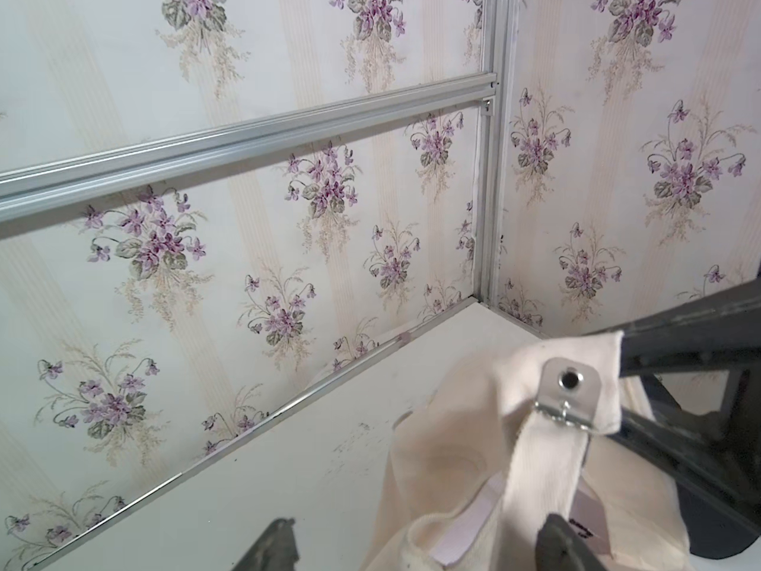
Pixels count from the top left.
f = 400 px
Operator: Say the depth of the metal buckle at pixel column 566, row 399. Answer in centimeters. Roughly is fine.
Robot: 12 centimeters
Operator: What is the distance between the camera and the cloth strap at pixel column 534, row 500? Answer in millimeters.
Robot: 107 millimeters
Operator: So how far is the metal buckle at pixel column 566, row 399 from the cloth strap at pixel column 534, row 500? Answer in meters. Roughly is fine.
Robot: 0.03 meters
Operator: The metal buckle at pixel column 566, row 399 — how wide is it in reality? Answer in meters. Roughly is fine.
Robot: 0.02 meters
